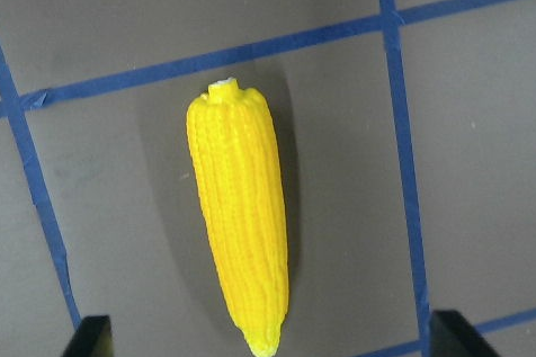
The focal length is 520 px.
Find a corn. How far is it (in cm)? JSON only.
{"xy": [238, 223], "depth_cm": 29.9}
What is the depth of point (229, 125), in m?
0.285
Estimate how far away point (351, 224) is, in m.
0.357
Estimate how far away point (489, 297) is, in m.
0.386
